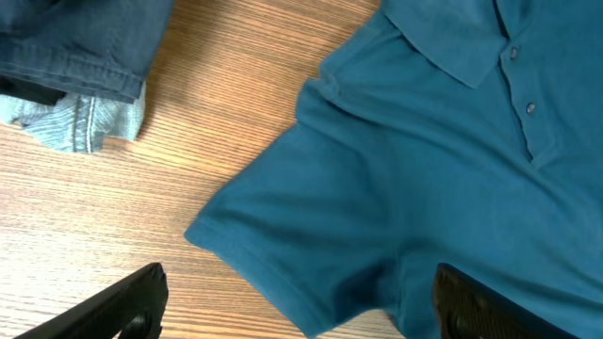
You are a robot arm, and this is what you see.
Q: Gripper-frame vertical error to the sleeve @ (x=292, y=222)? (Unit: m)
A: down: 0.088 meters
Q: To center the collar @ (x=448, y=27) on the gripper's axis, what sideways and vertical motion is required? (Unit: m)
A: right: 0.130 meters / up: 0.067 meters
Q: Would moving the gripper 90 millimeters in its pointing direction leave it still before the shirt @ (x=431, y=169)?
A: yep
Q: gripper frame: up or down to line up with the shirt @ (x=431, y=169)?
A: down
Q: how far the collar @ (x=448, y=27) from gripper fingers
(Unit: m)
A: 0.268 meters
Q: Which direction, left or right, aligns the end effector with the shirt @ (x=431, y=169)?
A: right
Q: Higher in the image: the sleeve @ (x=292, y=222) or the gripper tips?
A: the sleeve @ (x=292, y=222)
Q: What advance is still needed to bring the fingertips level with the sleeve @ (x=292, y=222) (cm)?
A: 15.1 centimeters
